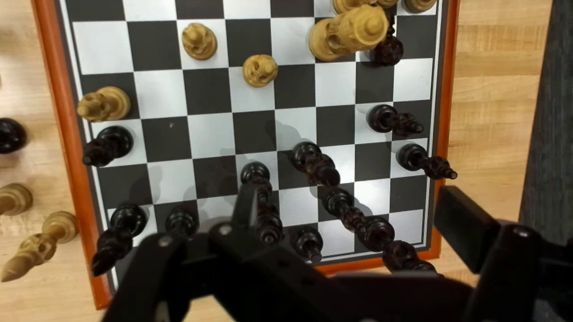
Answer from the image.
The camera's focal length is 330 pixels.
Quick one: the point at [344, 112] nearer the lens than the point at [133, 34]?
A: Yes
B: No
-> B: No
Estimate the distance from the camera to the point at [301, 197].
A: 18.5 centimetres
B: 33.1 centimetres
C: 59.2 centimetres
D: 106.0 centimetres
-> B: 33.1 centimetres
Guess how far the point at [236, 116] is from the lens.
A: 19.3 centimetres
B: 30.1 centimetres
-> B: 30.1 centimetres
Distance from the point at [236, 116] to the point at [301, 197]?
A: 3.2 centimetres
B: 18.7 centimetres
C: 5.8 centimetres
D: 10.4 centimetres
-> D: 10.4 centimetres
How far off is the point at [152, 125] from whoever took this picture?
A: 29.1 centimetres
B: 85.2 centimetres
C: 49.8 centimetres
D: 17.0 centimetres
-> A: 29.1 centimetres
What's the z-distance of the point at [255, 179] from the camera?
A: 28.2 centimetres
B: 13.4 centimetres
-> A: 28.2 centimetres
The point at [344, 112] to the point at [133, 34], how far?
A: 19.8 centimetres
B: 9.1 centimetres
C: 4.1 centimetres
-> A: 19.8 centimetres
